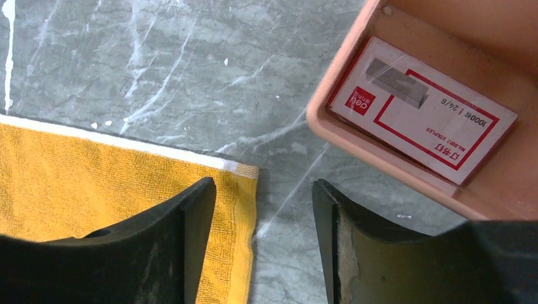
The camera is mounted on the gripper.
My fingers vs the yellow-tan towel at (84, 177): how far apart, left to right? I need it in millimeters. Just about 120 mm to the left.
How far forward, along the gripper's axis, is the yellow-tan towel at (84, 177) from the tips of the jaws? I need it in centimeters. Roughly 2.1 cm.
